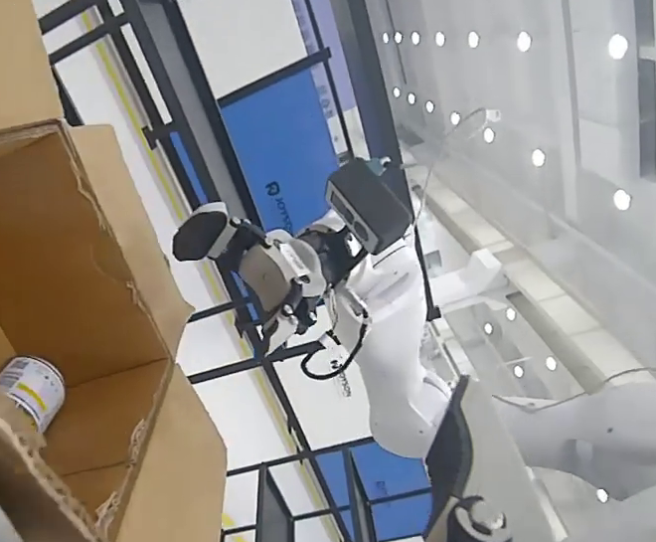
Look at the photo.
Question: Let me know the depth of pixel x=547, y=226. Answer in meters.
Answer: 6.11 m

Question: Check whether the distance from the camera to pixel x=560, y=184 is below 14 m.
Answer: yes

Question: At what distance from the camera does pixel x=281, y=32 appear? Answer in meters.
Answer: 2.88 m

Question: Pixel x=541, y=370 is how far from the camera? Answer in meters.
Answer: 5.57 m

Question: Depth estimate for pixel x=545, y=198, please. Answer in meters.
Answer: 6.04 m

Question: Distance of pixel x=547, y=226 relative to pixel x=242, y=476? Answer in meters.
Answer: 4.86 m

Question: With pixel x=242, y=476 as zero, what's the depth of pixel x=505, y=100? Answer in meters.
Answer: 3.39 m

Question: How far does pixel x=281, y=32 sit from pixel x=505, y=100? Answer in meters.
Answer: 3.81 m

